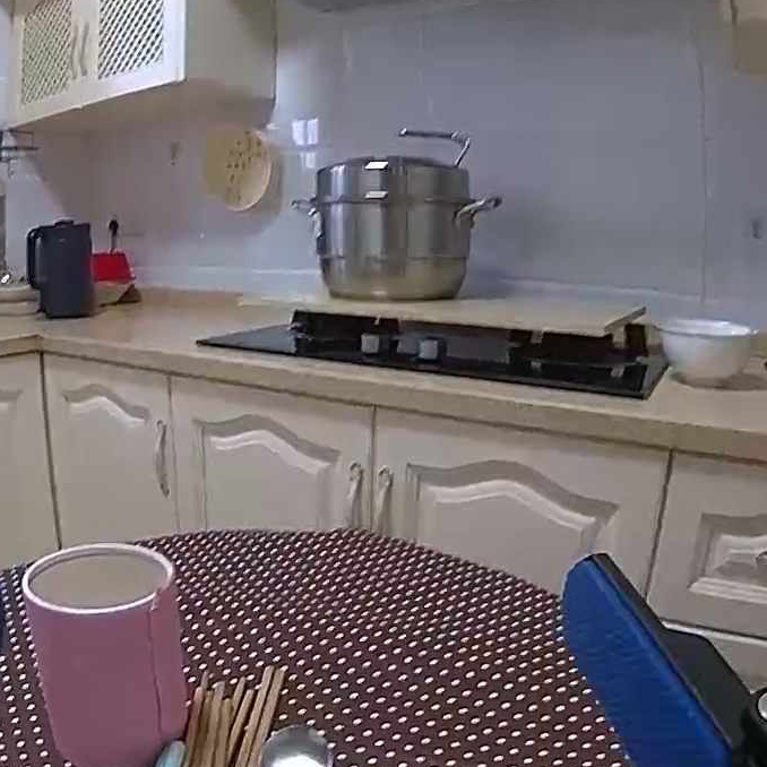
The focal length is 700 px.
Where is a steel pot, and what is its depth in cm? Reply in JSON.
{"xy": [395, 222], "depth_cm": 118.1}
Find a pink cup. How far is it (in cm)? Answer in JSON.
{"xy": [112, 677], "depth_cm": 32.0}
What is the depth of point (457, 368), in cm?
101.5
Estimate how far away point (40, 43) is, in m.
1.820
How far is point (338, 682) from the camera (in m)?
0.417
